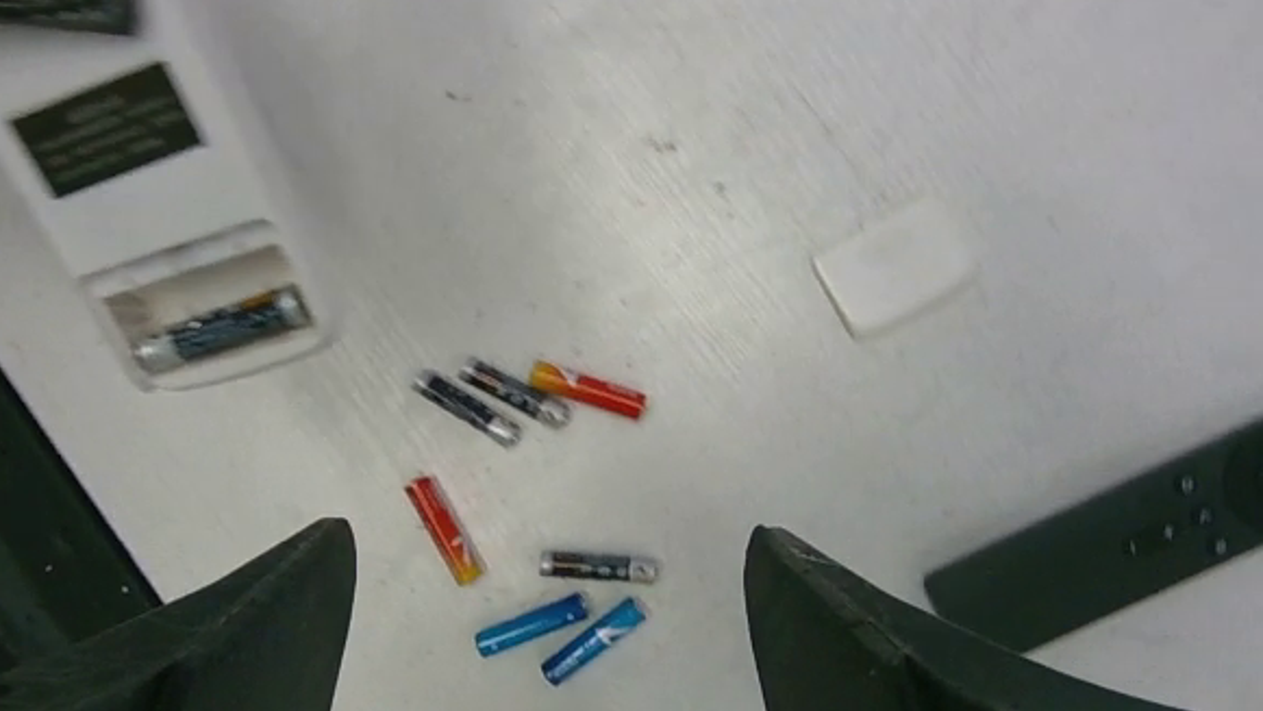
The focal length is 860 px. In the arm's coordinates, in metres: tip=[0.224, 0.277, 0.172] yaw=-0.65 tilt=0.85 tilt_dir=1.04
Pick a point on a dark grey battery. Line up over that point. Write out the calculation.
Dark grey battery: pixel (266, 316)
Spot straight below the gripper: (610, 475)
Offset right in the image ≈ -0.070 m
Offset up in the image ≈ 0.044 m
Image right, in the arm's axes = (cos(yaw), sin(yaw)) = (cos(-0.65), sin(-0.65)) = (0.796, -0.605)
Image up, in the arm's axes = (-sin(yaw), cos(yaw)) = (0.605, 0.796)
Move = offset right × image right + offset up × image up = -0.070 × (0.796, -0.605) + 0.044 × (0.605, 0.796) = (-0.029, 0.077) m
Target = tip + move = (0.224, 0.277) + (-0.029, 0.077) = (0.195, 0.354) m
Distance to move = √((-0.029)² + 0.077²) = 0.082 m
Lined up to begin with (within 0.02 m)? 0.082 ≥ 0.02, so no
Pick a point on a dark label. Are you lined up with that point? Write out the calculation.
Dark label: pixel (124, 122)
Spot straight below the gripper: (610, 475)
Offset right in the image ≈ -0.088 m
Offset up in the image ≈ 0.080 m
Image right, in the arm's axes = (cos(yaw), sin(yaw)) = (cos(-0.65), sin(-0.65)) = (0.796, -0.605)
Image up, in the arm's axes = (-sin(yaw), cos(yaw)) = (0.605, 0.796)
Move = offset right × image right + offset up × image up = -0.088 × (0.796, -0.605) + 0.080 × (0.605, 0.796) = (-0.022, 0.117) m
Target = tip + move = (0.224, 0.277) + (-0.022, 0.117) = (0.202, 0.394) m
Distance to move = √((-0.022)² + 0.117²) = 0.119 m
Lined up (within 0.02 m)? 0.119 ≥ 0.02, so no
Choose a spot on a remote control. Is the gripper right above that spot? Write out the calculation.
Remote control: pixel (1188, 514)
Spot straight below the gripper: (610, 475)
Offset right in the image ≈ 0.194 m
Offset up in the image ≈ -0.009 m
Image right, in the arm's axes = (cos(yaw), sin(yaw)) = (cos(-0.65), sin(-0.65)) = (0.796, -0.605)
Image up, in the arm's axes = (-sin(yaw), cos(yaw)) = (0.605, 0.796)
Move = offset right × image right + offset up × image up = 0.194 × (0.796, -0.605) + (-0.009) × (0.605, 0.796) = (0.149, -0.125) m
Target = tip + move = (0.224, 0.277) + (0.149, -0.125) = (0.373, 0.152) m
Distance to move = √(0.149² + (-0.125)²) = 0.194 m
Lined up (within 0.02 m)? 0.194 ≥ 0.02, so no
